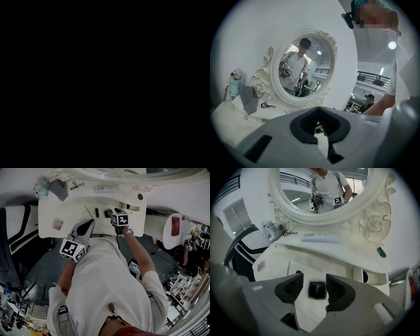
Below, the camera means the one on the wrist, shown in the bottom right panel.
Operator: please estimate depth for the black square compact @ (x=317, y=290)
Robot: roughly 14.4 cm
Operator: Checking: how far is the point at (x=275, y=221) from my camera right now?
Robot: roughly 31.6 cm
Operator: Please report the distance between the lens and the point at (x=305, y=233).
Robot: roughly 26.8 cm
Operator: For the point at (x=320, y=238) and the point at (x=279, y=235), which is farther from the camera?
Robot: the point at (x=279, y=235)
